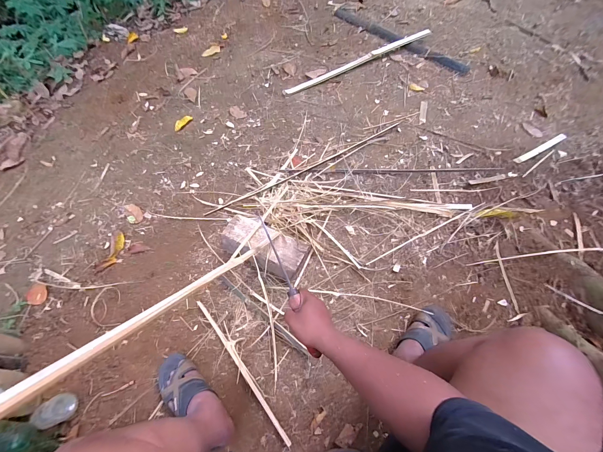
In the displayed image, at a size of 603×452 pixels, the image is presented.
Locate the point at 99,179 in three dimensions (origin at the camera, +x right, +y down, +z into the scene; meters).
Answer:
(-0.874, -0.201, 1.166)

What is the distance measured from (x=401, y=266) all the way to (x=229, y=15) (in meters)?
1.829

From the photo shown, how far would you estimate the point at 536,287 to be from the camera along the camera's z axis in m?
0.876

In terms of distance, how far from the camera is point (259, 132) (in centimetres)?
121.6

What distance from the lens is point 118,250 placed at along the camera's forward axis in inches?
38.71

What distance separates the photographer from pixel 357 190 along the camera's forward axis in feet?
3.361

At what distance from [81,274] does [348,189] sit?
100.7 centimetres

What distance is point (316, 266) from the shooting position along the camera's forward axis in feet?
3.029

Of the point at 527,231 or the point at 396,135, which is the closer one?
the point at 527,231

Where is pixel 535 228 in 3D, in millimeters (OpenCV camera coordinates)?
(869, 10, 1000)

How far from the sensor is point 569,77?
132.4 centimetres

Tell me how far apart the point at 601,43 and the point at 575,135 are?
74.5 centimetres

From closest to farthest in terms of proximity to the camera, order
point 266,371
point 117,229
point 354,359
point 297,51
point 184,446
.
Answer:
point 354,359 < point 184,446 < point 266,371 < point 117,229 < point 297,51

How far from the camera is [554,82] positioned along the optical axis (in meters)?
1.312

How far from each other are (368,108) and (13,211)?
1591 millimetres

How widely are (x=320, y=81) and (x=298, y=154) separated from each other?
49.4cm

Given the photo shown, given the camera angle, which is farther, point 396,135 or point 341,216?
point 396,135

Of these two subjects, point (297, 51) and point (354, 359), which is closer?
point (354, 359)

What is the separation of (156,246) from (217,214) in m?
0.244

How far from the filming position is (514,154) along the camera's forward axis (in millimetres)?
1152

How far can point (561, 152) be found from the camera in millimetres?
1138

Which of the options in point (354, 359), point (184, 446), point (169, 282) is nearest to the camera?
point (354, 359)

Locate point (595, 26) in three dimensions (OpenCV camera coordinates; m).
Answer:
(1.647, -1.119, 1.508)
